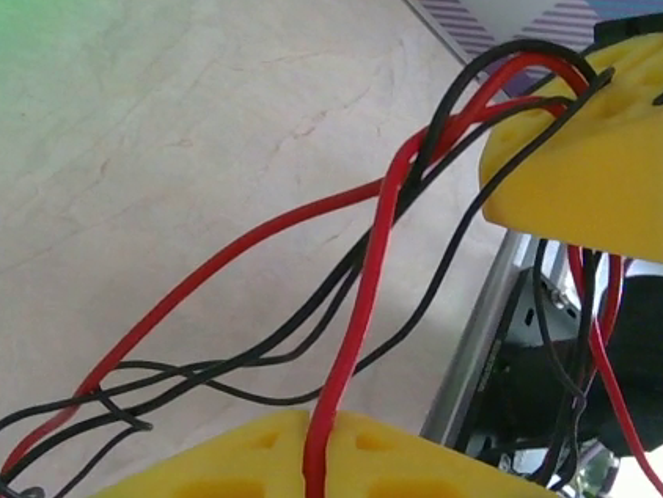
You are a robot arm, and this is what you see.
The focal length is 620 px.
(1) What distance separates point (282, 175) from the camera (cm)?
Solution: 38.8 cm
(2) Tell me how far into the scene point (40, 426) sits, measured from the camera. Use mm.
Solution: 265 mm
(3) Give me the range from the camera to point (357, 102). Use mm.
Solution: 446 mm
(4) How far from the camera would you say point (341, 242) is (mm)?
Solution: 399 mm
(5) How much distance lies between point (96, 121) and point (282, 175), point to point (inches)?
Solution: 4.6 in
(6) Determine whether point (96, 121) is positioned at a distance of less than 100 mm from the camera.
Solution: no
